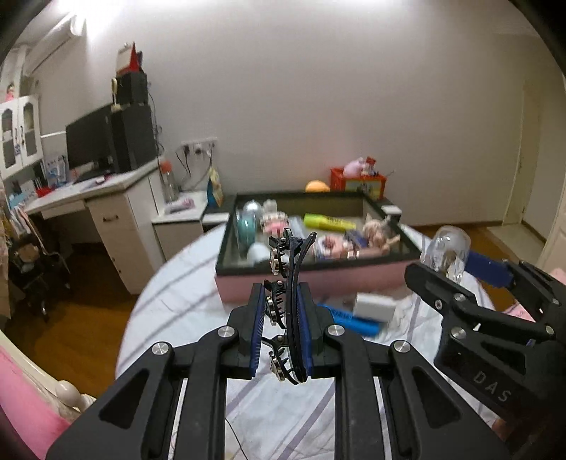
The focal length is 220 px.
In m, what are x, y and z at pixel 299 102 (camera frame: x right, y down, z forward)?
(0.133, -0.789, 1.147)

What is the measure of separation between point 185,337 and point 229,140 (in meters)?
1.249

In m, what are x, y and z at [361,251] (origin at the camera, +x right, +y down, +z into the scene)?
(0.112, 0.025, 0.279)

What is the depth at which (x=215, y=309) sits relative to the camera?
0.841 feet

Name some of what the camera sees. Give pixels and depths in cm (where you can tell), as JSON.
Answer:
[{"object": "black hair clip", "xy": [290, 269], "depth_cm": 12.0}, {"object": "red box", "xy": [357, 182], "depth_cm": 121.9}, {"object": "white block", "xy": [373, 306], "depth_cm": 22.0}, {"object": "white desk", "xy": [106, 198], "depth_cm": 79.8}, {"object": "orange ball", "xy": [317, 187]}]

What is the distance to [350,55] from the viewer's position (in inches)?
38.50

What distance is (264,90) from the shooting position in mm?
1093

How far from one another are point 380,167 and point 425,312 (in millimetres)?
1407

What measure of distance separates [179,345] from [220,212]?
1.029 meters

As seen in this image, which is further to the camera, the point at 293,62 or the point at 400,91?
the point at 400,91

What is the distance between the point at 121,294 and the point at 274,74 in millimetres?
1690

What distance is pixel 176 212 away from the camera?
3.706ft

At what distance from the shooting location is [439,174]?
1436 mm

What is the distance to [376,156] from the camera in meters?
1.349

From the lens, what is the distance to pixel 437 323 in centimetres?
20.7

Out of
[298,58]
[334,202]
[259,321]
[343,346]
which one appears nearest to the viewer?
[343,346]

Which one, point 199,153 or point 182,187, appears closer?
point 199,153

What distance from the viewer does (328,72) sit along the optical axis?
104.8cm
